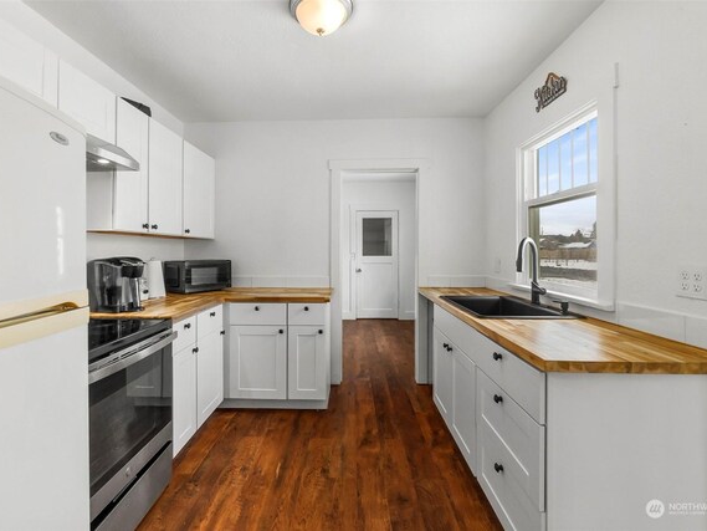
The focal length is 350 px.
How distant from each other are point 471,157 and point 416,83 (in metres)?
0.98

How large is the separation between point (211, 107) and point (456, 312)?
252 centimetres

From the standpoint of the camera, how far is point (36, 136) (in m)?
0.78

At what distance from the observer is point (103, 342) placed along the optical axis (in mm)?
1310

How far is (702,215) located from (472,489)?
1553 millimetres

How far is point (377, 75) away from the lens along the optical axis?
2374 mm

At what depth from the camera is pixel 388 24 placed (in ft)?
6.03

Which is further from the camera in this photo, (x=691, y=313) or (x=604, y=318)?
(x=604, y=318)

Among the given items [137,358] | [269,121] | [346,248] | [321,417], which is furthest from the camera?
[346,248]

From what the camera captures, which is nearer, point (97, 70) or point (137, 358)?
point (137, 358)

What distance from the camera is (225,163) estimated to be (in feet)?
10.5

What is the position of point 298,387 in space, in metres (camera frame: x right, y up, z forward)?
(-0.42, -0.93, 2.63)

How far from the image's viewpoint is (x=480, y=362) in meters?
1.73

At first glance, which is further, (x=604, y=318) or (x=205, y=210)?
(x=205, y=210)

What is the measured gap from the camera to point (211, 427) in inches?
94.6

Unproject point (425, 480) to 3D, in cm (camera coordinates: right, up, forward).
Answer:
(38, -115, 187)

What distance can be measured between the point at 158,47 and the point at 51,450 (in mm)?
2127

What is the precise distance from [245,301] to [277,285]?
634 millimetres

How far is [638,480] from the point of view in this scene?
113 cm

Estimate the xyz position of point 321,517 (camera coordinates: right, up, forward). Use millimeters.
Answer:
(-152, -1159, 1592)

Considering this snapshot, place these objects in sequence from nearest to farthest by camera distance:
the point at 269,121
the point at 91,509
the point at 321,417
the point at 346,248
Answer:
1. the point at 91,509
2. the point at 321,417
3. the point at 269,121
4. the point at 346,248

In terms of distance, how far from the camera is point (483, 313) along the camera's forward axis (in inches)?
102

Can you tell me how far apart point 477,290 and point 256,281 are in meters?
1.98
